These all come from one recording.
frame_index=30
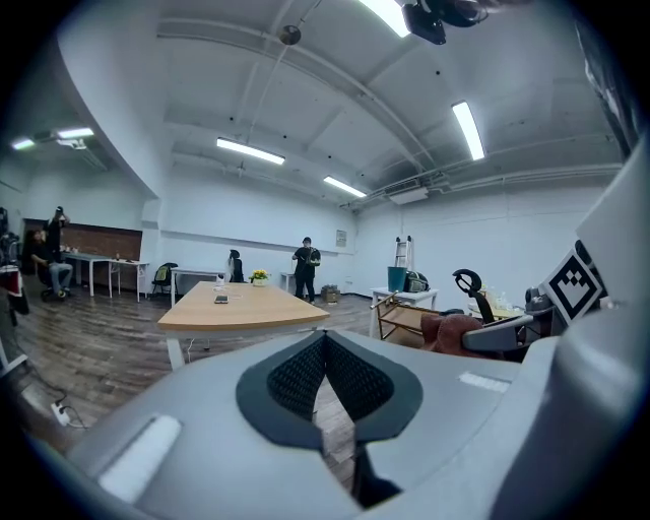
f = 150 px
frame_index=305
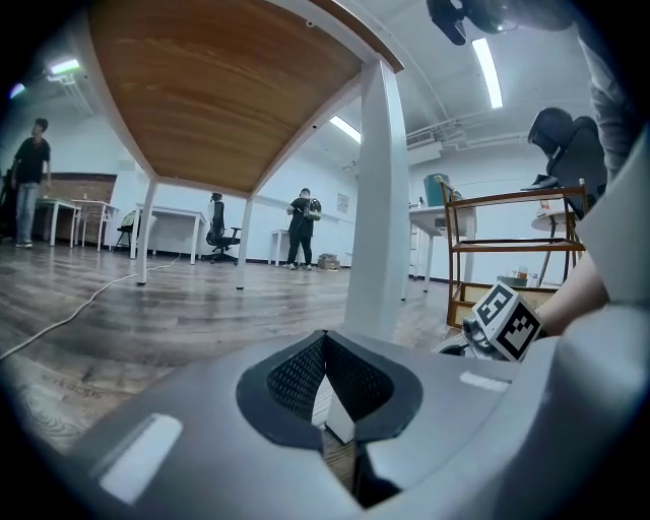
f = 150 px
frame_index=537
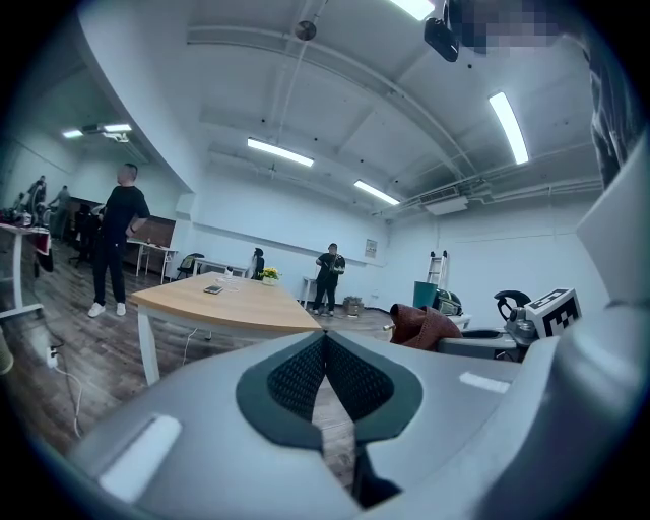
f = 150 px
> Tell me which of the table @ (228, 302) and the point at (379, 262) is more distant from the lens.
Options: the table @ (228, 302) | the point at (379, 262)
the point at (379, 262)
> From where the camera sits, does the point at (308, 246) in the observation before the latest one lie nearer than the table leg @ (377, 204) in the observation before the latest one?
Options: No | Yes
No
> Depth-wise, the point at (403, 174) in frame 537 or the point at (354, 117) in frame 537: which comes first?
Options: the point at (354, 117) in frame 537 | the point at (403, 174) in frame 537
the point at (354, 117) in frame 537
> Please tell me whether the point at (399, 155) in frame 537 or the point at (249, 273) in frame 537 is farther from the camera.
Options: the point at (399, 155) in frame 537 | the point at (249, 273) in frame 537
the point at (249, 273) in frame 537
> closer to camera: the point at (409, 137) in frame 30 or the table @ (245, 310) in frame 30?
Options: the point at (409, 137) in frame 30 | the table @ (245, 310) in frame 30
the table @ (245, 310) in frame 30
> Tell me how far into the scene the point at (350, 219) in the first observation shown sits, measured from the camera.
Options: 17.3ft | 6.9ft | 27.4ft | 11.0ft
17.3ft
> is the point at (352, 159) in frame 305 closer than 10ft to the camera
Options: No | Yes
No
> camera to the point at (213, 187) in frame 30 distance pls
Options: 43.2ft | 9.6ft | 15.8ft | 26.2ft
9.6ft
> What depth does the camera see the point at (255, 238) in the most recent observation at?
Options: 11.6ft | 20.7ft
11.6ft
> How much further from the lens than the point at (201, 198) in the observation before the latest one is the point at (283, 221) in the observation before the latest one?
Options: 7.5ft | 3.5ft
3.5ft
